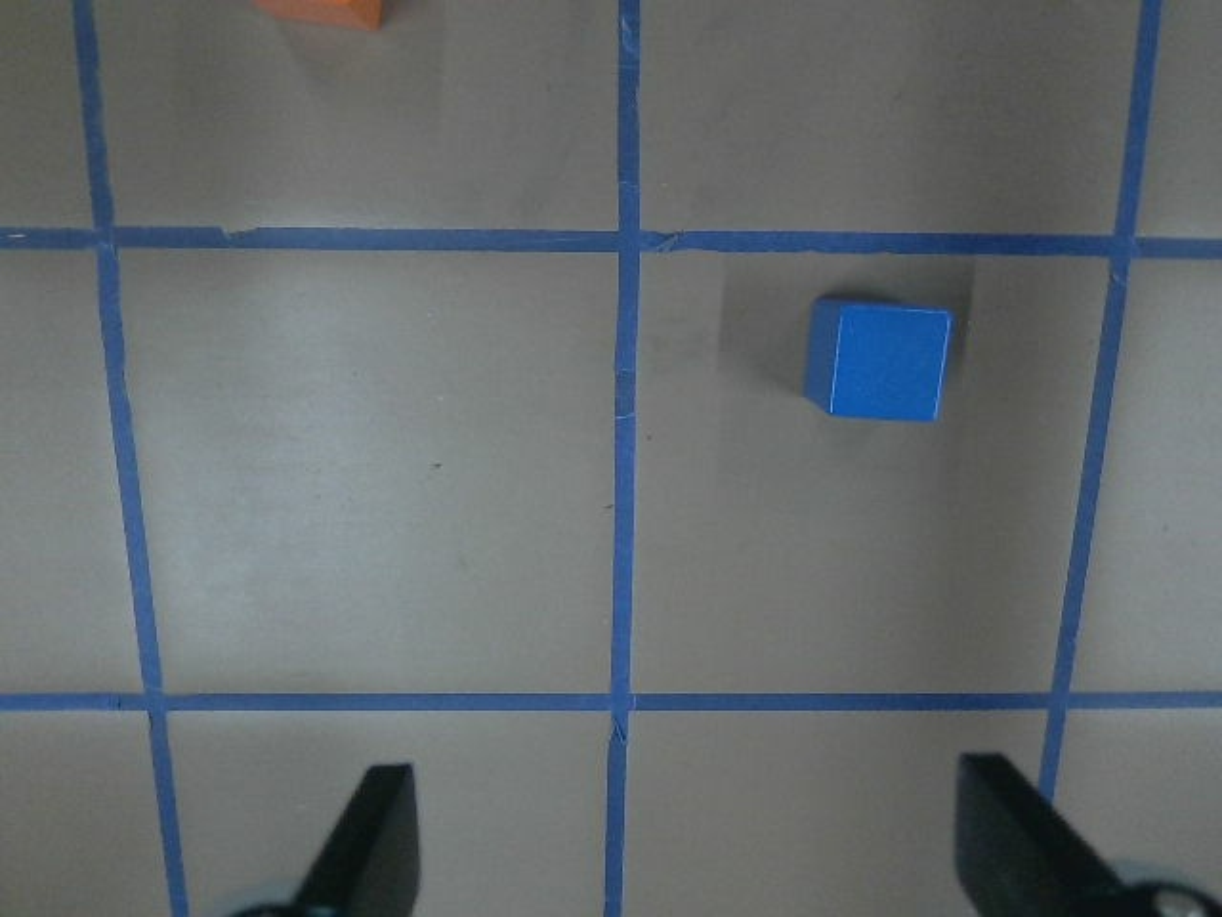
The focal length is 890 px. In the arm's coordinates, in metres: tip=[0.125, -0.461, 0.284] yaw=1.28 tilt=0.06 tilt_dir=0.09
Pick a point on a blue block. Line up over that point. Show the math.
Blue block: at (881, 356)
Where the gripper would land: (627, 478)
Gap right in the picture ≈ 0.110 m
Gap up in the picture ≈ 0.062 m
Picture right, in the arm's axes = (cos(yaw), sin(yaw)) = (cos(1.28), sin(1.28)) = (0.287, 0.958)
Picture up, in the arm's axes = (-sin(yaw), cos(yaw)) = (-0.958, 0.287)
Move = gap right · picture right + gap up · picture up = 0.110 · (0.287, 0.958) + 0.062 · (-0.958, 0.287) = (-0.028, 0.123) m
Target = tip + move = (0.125, -0.461) + (-0.028, 0.123) = (0.097, -0.338) m
Length of the move = √((-0.028)² + 0.123²) = 0.126 m
Lined up before the move (within 0.02 m)? 0.126 ≥ 0.02, so no
